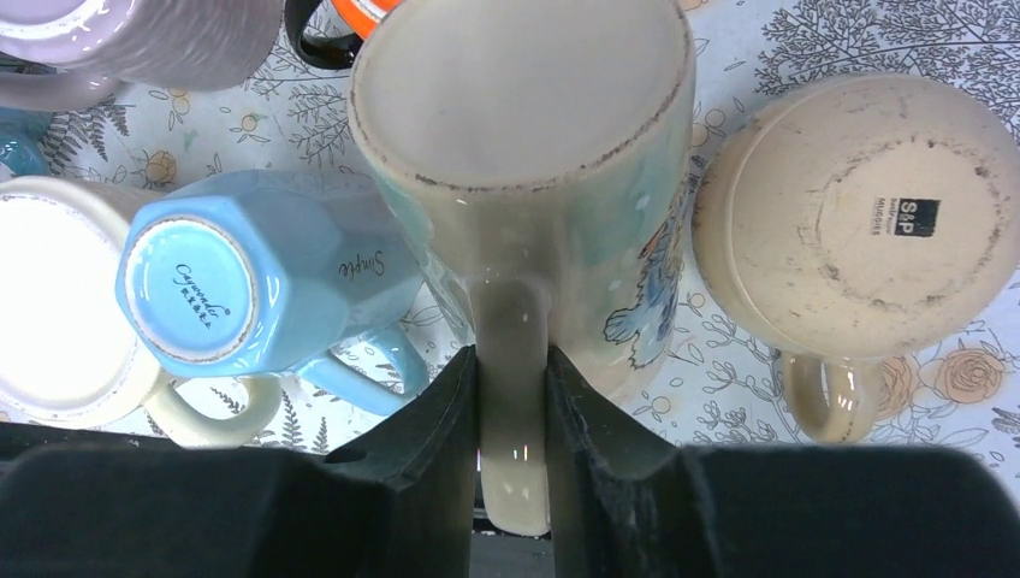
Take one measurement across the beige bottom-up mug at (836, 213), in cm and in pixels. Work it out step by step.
True size ≈ 9.1 cm
Edges: (746, 126), (958, 329)
Size in pixels = sqrt((958 - 746)^2 + (329 - 126)^2) = 294 px
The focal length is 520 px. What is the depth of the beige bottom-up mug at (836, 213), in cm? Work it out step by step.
Depth = focal length * true size / size in pixels = 520 * 9.1 / 294 = 16.1 cm
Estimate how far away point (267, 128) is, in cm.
26.4
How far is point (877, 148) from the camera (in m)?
0.147
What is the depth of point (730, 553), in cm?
3.1
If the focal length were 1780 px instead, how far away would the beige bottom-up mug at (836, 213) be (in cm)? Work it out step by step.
Depth = focal length * true size / size in pixels = 1780 * 9.1 / 294 = 55.1 cm
